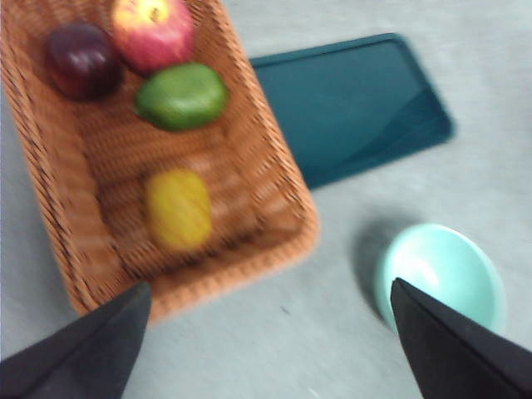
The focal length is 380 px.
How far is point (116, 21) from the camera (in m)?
0.322
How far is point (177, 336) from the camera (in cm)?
32.3
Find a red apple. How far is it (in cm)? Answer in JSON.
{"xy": [154, 32], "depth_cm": 32.0}
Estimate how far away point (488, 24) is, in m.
0.580
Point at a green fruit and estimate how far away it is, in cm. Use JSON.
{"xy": [182, 96], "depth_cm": 32.8}
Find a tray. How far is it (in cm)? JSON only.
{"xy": [352, 104], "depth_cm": 45.0}
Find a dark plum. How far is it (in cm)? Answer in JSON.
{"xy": [81, 59], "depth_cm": 30.6}
